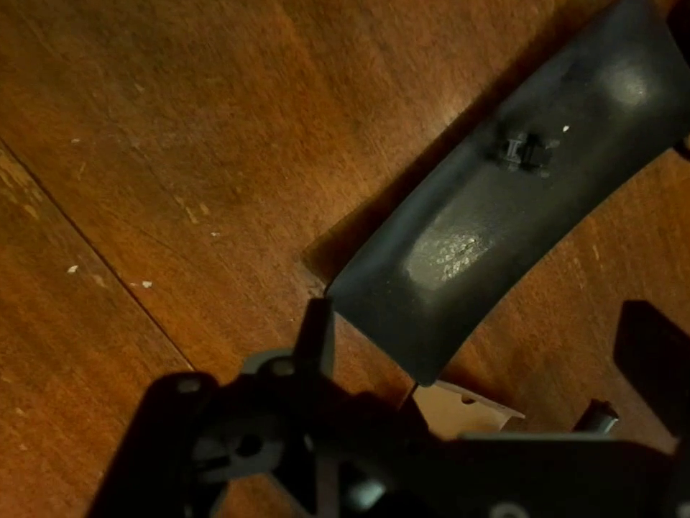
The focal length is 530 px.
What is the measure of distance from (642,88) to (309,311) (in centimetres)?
28.8

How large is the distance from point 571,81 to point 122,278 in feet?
0.966

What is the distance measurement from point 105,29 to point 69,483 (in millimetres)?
278

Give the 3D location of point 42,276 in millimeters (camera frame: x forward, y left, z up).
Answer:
(308, 170, -10)

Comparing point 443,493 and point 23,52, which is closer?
point 443,493

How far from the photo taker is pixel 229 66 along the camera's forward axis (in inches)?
11.49

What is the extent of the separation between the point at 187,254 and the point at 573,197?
249 mm

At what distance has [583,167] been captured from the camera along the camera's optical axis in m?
0.337

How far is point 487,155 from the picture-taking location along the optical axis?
324mm

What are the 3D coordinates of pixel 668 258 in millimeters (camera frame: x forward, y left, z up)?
(386, -244, 0)

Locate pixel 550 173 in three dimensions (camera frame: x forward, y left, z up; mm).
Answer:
(335, -133, 55)

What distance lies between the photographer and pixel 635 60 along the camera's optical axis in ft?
1.021

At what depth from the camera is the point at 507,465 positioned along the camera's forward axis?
84 mm

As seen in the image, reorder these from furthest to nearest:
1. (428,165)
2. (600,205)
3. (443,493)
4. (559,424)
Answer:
(559,424) > (600,205) > (428,165) > (443,493)

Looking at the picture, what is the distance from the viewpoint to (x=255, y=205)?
0.318 metres

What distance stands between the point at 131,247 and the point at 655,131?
13.03 inches

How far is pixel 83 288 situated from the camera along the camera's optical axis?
1.030 feet

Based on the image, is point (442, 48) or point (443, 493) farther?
point (442, 48)

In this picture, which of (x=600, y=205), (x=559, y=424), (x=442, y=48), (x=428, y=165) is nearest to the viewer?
(x=442, y=48)

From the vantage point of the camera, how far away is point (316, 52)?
0.297 m

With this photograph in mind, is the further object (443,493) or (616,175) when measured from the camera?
(616,175)

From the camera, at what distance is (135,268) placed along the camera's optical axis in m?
0.316

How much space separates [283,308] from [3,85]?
0.189 meters
